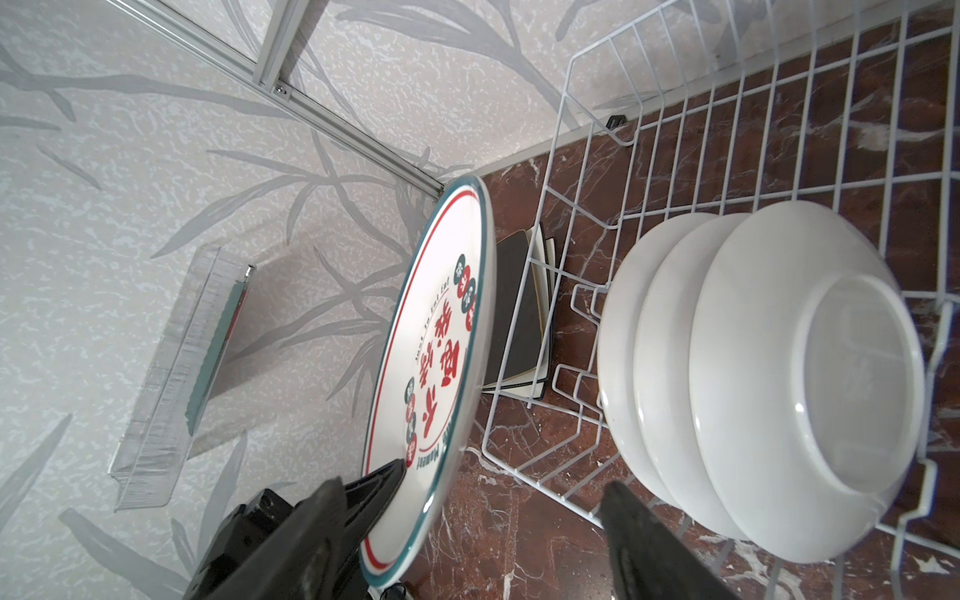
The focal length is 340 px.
Would a gripper nudging the round white plate @ <808, 361> straight to the image's vertical midline push it left or right?
left

To push the round white plate @ <808, 361> out of the shot without it ever being centred, should the camera turn left or right?
left

